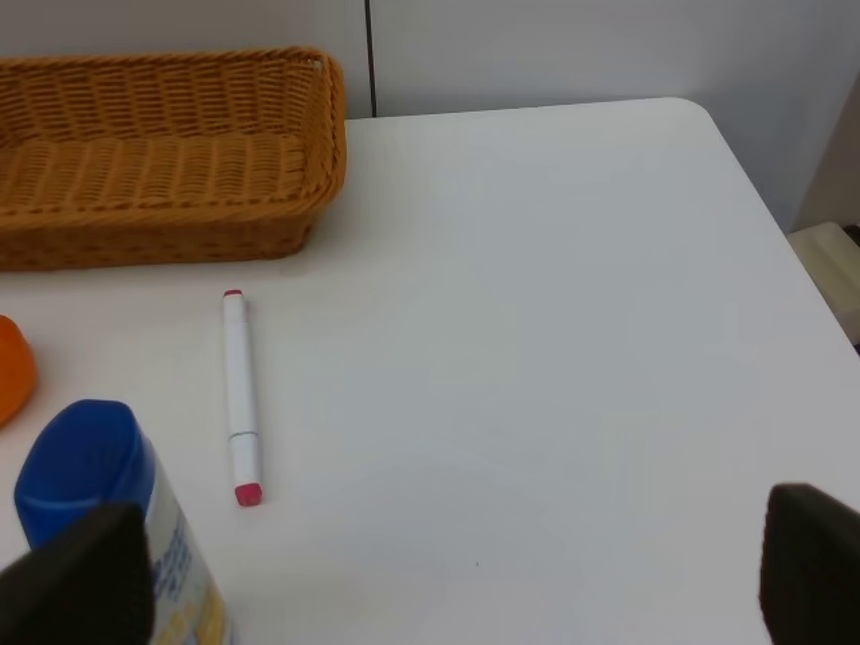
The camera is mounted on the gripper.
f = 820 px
which direction should the gripper slide sideways so it gets farther from the bottle seen at 90,457?
[A] right
[B] left
[A] right
For the orange seen at 16,356 to reach the bottle seen at 90,457, which vertical direction in the image does it need to move?
[A] down
[B] up
[A] down
In the frame, is the orange seen at 16,356 left or right of the gripper jaws?
[A] right
[B] left
[B] left
Will moving the gripper forward by 20 centimetres overshoot the orange seen at 16,356 at the fingertips?
[A] Yes
[B] No
[B] No
When the orange seen at 16,356 is the comparison point, does the bottle seen at 90,457 sit closer to the camera or farther from it?
[A] closer
[B] farther
[A] closer
